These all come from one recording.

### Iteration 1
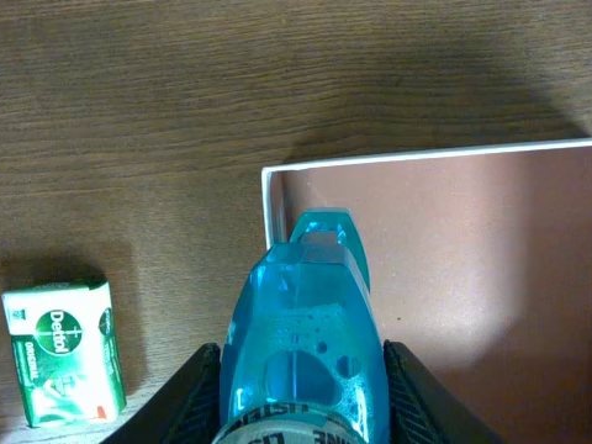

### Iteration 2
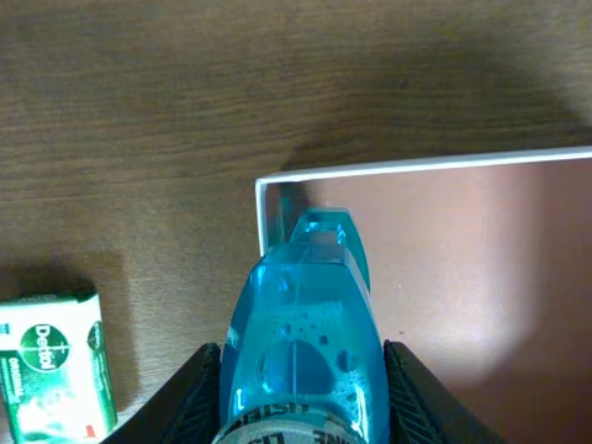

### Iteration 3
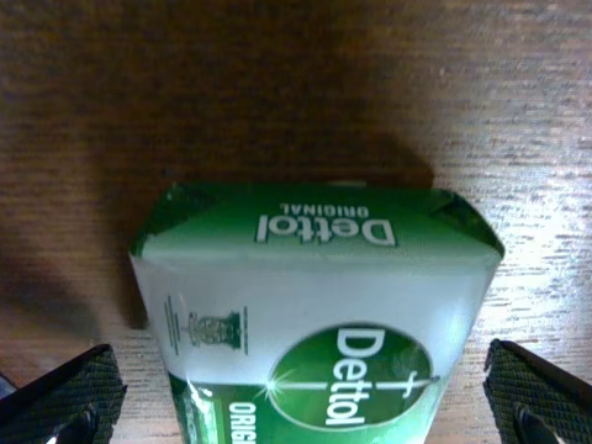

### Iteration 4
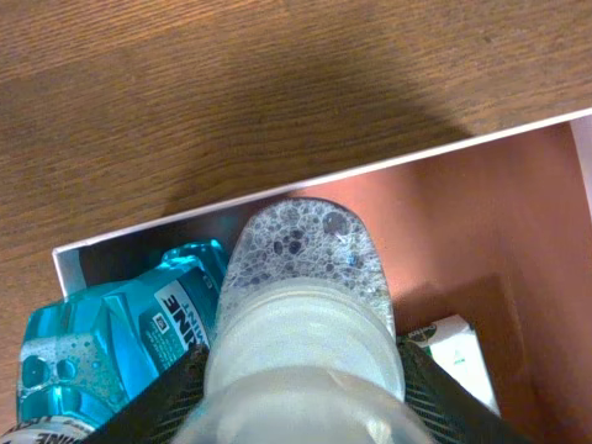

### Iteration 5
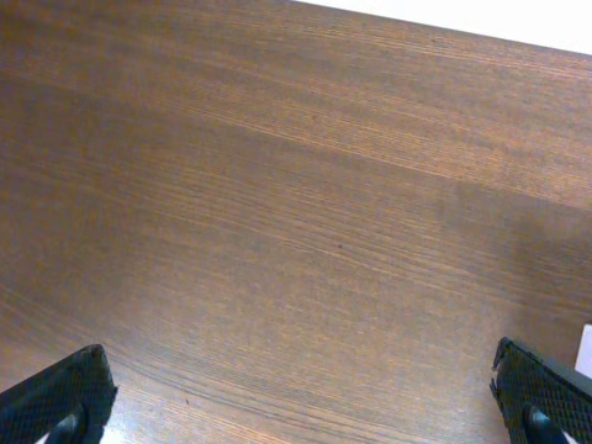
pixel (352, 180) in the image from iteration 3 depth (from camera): 8 cm
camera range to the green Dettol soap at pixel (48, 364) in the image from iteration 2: 23 cm
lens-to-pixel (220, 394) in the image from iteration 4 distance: 7 cm
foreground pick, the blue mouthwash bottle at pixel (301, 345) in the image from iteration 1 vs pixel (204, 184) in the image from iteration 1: the blue mouthwash bottle at pixel (301, 345) in the image from iteration 1
